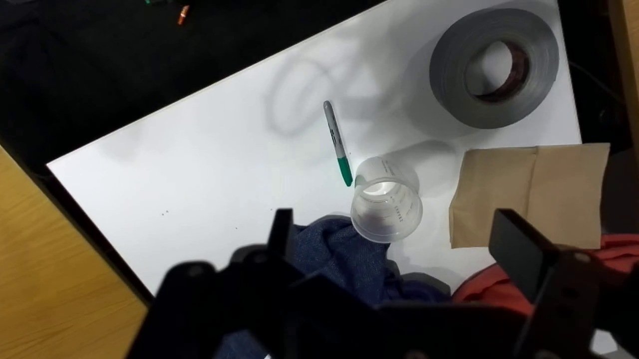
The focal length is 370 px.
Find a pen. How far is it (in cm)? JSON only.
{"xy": [336, 134], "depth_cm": 54.7}
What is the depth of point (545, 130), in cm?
54.9
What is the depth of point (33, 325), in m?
0.723
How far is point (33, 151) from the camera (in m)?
1.317
